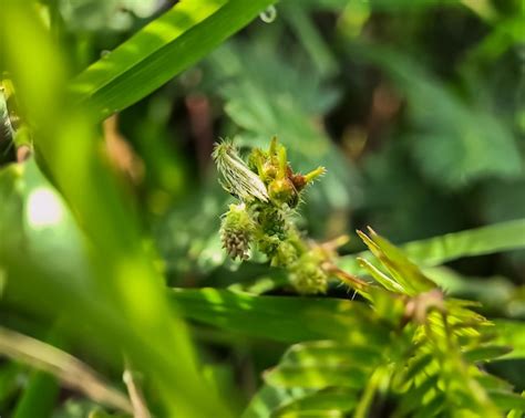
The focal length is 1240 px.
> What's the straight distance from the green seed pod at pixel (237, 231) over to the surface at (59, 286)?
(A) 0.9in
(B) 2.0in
B
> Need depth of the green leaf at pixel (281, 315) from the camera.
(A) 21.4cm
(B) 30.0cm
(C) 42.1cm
A
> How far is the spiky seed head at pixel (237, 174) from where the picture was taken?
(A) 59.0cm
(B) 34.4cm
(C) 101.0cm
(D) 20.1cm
D
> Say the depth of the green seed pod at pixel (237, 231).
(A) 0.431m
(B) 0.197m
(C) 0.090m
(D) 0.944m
B
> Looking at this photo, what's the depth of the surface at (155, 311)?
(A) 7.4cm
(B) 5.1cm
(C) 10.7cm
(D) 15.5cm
D
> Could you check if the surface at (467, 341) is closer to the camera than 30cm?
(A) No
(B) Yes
B
